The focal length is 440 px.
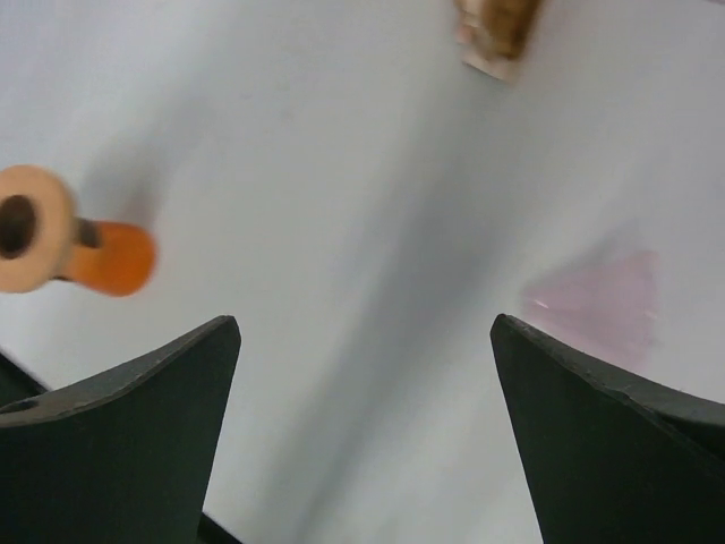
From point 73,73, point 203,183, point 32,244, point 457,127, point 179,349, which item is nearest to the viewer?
point 179,349

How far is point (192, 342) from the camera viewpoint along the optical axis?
11.6 cm

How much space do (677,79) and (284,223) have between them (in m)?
0.420

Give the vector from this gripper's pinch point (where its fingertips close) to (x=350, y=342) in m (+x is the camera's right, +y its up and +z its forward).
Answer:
(-0.016, -0.054, 0.311)

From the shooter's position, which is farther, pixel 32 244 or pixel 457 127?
pixel 457 127

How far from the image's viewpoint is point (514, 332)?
0.128m

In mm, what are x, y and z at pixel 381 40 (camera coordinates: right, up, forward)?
(16, 266, 500)

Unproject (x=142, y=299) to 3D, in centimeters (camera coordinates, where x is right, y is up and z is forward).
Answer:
(-26.8, -3.0, 52.3)

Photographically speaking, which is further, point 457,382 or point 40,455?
point 457,382

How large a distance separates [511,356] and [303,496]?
0.392 m

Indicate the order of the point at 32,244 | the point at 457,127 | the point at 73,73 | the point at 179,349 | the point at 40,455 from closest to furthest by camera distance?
the point at 40,455
the point at 179,349
the point at 32,244
the point at 457,127
the point at 73,73

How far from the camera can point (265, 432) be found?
1.534 feet

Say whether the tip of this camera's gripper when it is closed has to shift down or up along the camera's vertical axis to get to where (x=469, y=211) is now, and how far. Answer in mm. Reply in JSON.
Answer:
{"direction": "up", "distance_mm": 81}

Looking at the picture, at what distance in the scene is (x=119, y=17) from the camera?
1.947 ft

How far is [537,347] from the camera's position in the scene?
112mm

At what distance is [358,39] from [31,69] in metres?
0.476

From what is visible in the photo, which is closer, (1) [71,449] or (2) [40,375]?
(1) [71,449]

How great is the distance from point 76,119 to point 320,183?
364 millimetres

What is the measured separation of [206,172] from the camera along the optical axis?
52.7 centimetres

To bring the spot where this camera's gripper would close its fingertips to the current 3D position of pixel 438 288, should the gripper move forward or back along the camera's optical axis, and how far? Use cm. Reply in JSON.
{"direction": "forward", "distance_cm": 29.8}

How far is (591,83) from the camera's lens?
44.1 cm

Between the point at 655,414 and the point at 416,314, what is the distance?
15.02 inches

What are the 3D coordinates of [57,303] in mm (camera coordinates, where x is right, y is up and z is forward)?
(-391, -36, 552)

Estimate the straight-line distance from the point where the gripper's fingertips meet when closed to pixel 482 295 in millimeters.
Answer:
310

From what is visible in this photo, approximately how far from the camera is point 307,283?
48.0 centimetres

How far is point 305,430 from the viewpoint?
458mm

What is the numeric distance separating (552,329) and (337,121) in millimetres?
317
